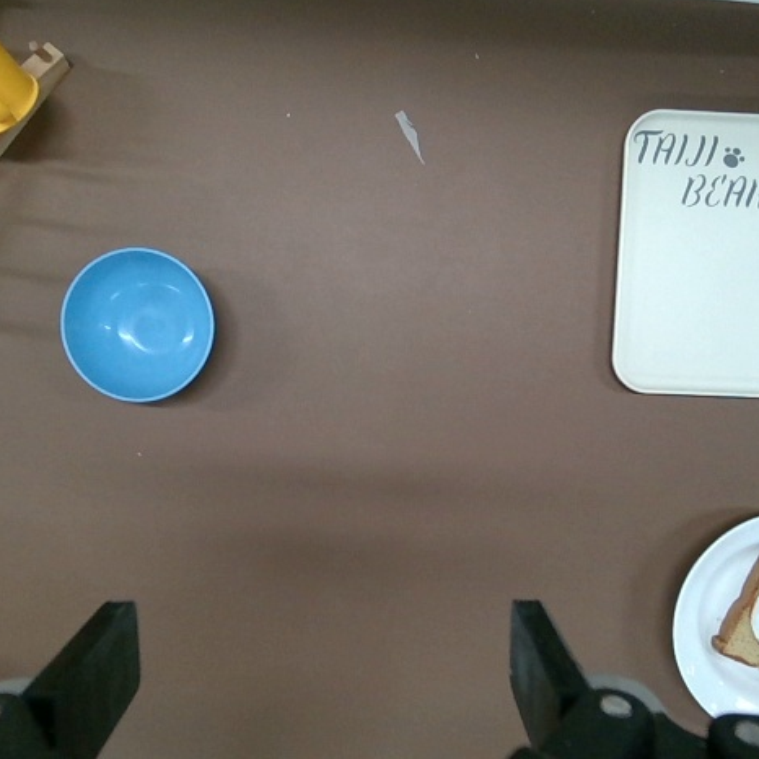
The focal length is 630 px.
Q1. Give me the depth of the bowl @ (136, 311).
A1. 58.4 centimeters

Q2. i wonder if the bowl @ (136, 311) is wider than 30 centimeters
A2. No

